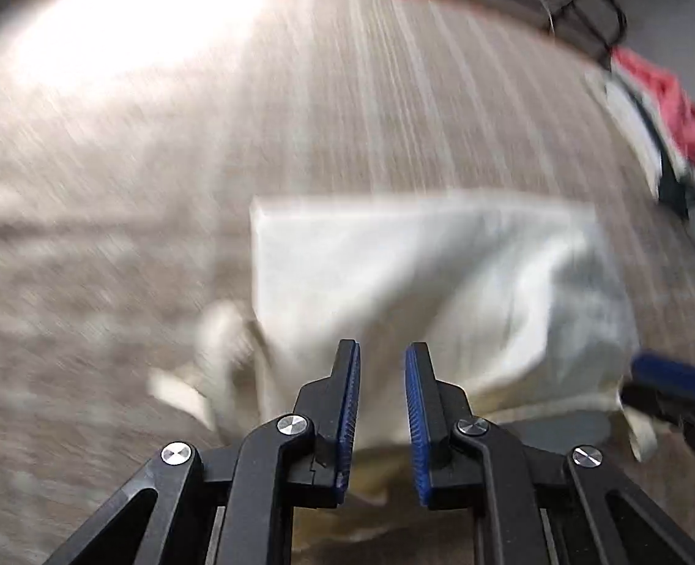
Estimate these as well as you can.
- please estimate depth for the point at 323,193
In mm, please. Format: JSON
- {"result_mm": 203}
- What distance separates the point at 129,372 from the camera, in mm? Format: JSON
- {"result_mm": 146}
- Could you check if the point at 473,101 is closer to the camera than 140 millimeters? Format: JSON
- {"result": false}
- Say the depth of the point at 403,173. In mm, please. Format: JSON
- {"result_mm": 221}
